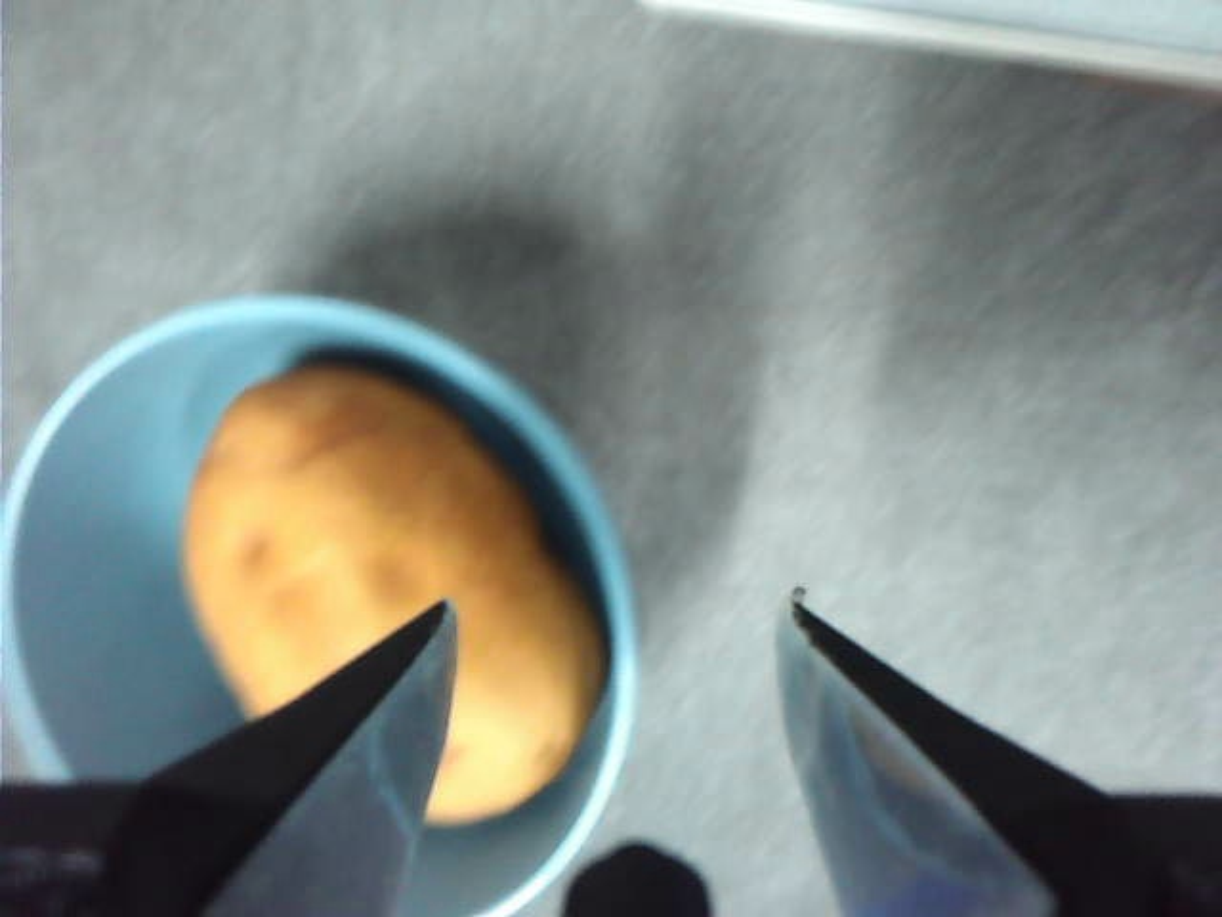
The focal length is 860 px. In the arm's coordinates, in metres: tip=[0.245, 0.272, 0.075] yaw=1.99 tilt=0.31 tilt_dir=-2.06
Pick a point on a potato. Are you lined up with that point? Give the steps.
Potato: pixel (350, 507)
Where the gripper would land: (681, 529)
Error right in the picture ≈ -0.052 m
Error up in the picture ≈ 0.014 m
Picture right, in the arm's axes = (cos(yaw), sin(yaw)) = (cos(1.99), sin(1.99)) = (-0.407, 0.913)
Picture up, in the arm's axes = (-sin(yaw), cos(yaw)) = (-0.913, -0.407)
Move = error right · picture right + error up · picture up = -0.052 · (-0.407, 0.913) + 0.014 · (-0.913, -0.407) = (0.008, -0.053) m
Goal = tip + move = (0.245, 0.272) + (0.008, -0.053) = (0.253, 0.219) m
Length of the move = √(0.008² + (-0.053)²) = 0.054 m
Lined up (within 0.02 m)? 0.054 ≥ 0.02, so no
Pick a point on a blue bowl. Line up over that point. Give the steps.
Blue bowl: pixel (117, 688)
Where the gripper would land: (681, 529)
Error right in the picture ≈ -0.109 m
Error up in the picture ≈ -0.028 m
Picture right, in the arm's axes = (cos(yaw), sin(yaw)) = (cos(1.99), sin(1.99)) = (-0.407, 0.913)
Picture up, in the arm's axes = (-sin(yaw), cos(yaw)) = (-0.913, -0.407)
Move = error right · picture right + error up · picture up = -0.109 · (-0.407, 0.913) + (-0.028) · (-0.913, -0.407) = (0.070, -0.088) m
Goal = tip + move = (0.245, 0.272) + (0.070, -0.088) = (0.315, 0.184) m
Length of the move = √(0.070² + (-0.088)²) = 0.112 m
Lined up to begin with (within 0.02 m)? 0.112 ≥ 0.02, so no
